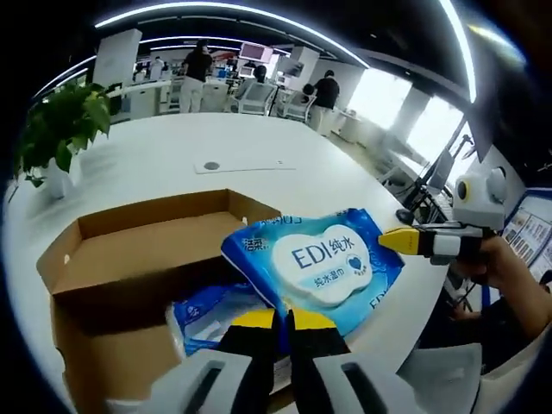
Operator: What's the z-distance of pixel (387,241) from the camera in centimetres? Leave out the unit.
Robot: 17.3
Operator: please estimate depth for pixel (373,117)
Answer in centimetres. Leave out the unit.
Robot: 353.9
Operator: Farther one, pixel (390,360) or pixel (151,246)?
Robot: pixel (390,360)
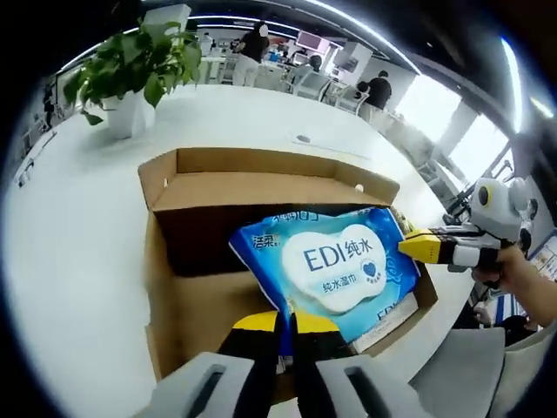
Operator: What's the z-distance of pixel (219,327) from the camera in centimetres? Leave out the unit.
Robot: 16.2
Operator: please estimate depth for pixel (301,78)
Answer in centimetres. Leave out the unit.
Robot: 184.2
Operator: Farther one, pixel (432,212) or pixel (137,294)?
Robot: pixel (432,212)
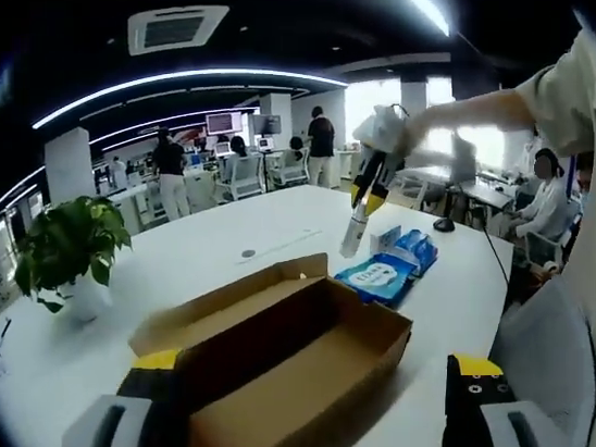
Operator: What's the z-distance of pixel (200,135) from the camera in centimetres? Leave out the unit.
Robot: 589.1
Operator: please estimate depth for pixel (337,214)
Answer in centimetres. Leave out the unit.
Robot: 86.2
Operator: Farther one, pixel (234,252) or pixel (346,111)?
Robot: pixel (346,111)
